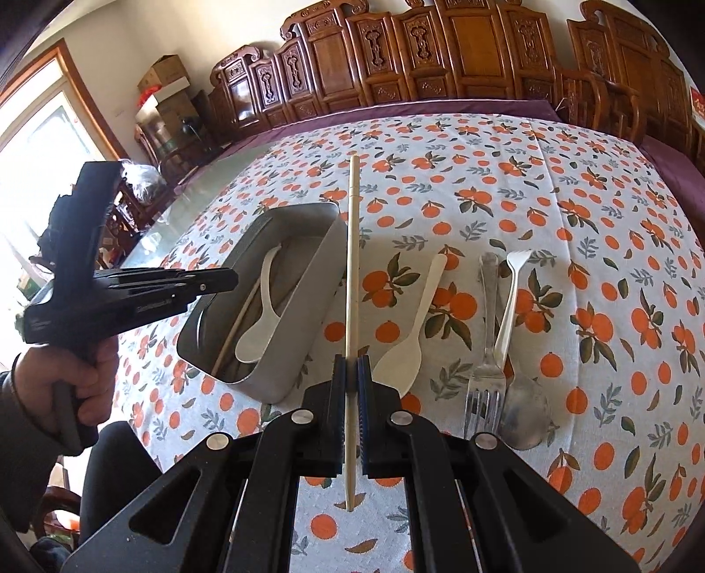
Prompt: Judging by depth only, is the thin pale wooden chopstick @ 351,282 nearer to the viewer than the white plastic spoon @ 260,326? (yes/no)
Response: yes

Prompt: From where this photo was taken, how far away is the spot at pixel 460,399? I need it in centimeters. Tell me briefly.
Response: 17.9 cm.

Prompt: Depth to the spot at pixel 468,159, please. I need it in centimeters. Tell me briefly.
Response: 35.6 cm or so.

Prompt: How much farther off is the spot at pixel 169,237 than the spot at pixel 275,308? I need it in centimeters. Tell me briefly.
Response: Roughly 27.7 cm farther from the camera.

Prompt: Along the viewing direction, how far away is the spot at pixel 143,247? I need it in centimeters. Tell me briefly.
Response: The depth is 63.3 cm.

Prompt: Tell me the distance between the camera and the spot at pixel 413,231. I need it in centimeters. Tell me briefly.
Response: Roughly 29.6 cm.

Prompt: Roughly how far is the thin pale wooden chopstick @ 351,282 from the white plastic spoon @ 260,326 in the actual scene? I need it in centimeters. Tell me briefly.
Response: They're about 16.0 cm apart.

